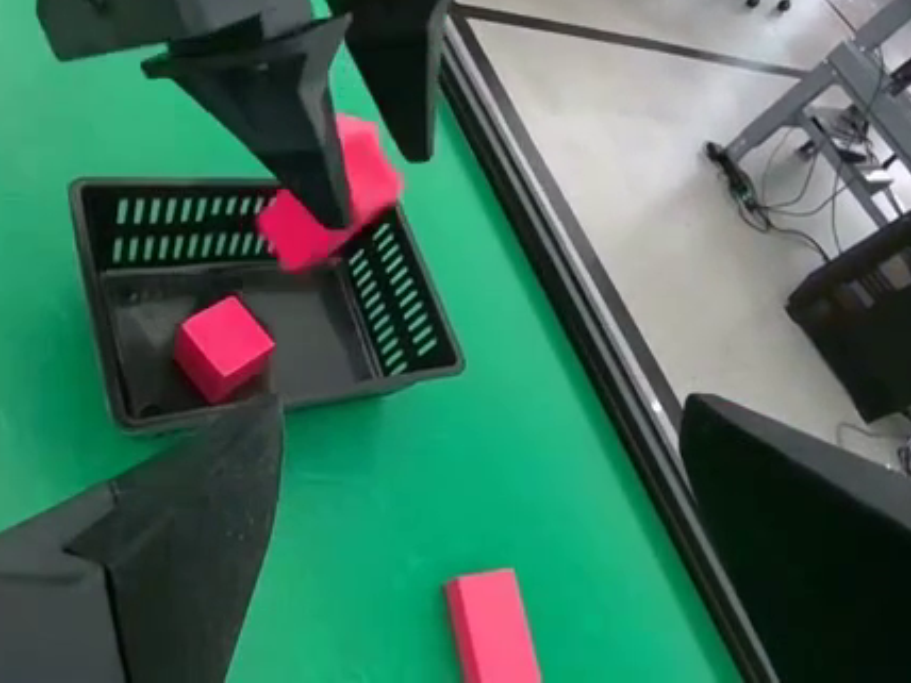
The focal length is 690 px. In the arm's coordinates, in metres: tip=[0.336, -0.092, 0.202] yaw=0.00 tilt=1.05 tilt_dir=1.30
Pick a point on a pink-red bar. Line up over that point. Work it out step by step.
Pink-red bar: at (494, 647)
Going straight down, the gripper lands at: (219, 642)
Offset right in the image: about 0.111 m
Offset up in the image: about 0.004 m
Image right, in the arm's axes = (cos(yaw), sin(yaw)) = (cos(0.00), sin(0.00)) = (1.000, 0.000)
Image up, in the arm's axes = (-sin(yaw), cos(yaw)) = (0.000, 1.000)
Move = offset right * image right + offset up * image up = 0.111 * (1.000, 0.000) + 0.004 * (0.000, 1.000) = (0.111, 0.004) m
New position = tip + move = (0.336, -0.092) + (0.111, 0.004) = (0.447, -0.088) m
Length of the move = sqrt(0.111^2 + 0.004^2) = 0.111 m
Lined up before moving (within 0.02 m)? 0.111 >= 0.02, so no
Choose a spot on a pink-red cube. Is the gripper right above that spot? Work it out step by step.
Pink-red cube: at (226, 345)
Going straight down, the gripper lands at: (219, 642)
Offset right in the image: about -0.022 m
Offset up in the image: about 0.105 m
Image right, in the arm's axes = (cos(yaw), sin(yaw)) = (cos(0.00), sin(0.00)) = (1.000, 0.000)
Image up, in the arm's axes = (-sin(yaw), cos(yaw)) = (0.000, 1.000)
Move = offset right * image right + offset up * image up = -0.022 * (1.000, 0.000) + 0.105 * (0.000, 1.000) = (-0.022, 0.105) m
New position = tip + move = (0.336, -0.092) + (-0.022, 0.105) = (0.314, 0.013) m
Length of the move = sqrt((-0.022)^2 + 0.105^2) = 0.107 m
Lined up (within 0.02 m)? 0.107 >= 0.02, so no
